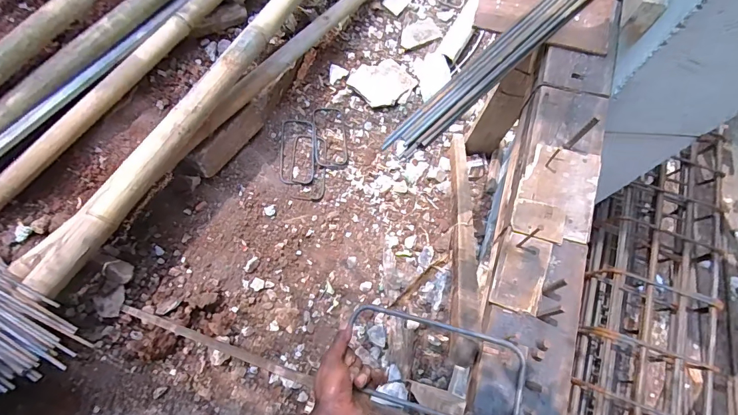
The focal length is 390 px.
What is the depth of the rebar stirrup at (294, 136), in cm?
140.3
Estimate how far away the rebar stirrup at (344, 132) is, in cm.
144.3
